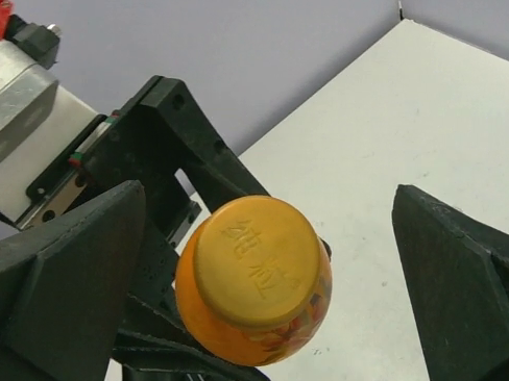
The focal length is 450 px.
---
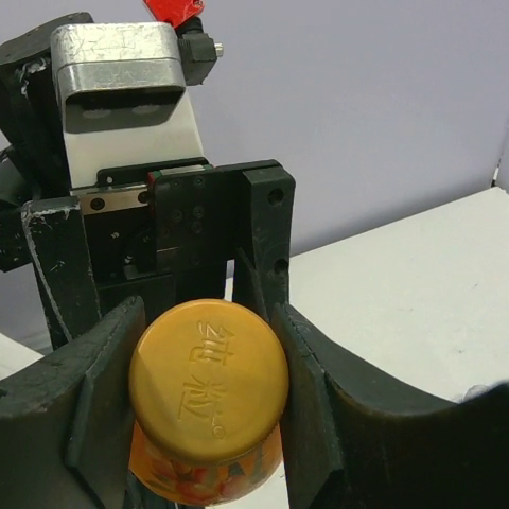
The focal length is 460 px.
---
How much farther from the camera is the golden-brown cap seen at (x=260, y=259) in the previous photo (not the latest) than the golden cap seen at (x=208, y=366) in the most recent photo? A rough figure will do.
1 inch

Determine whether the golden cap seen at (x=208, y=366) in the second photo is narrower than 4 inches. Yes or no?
yes

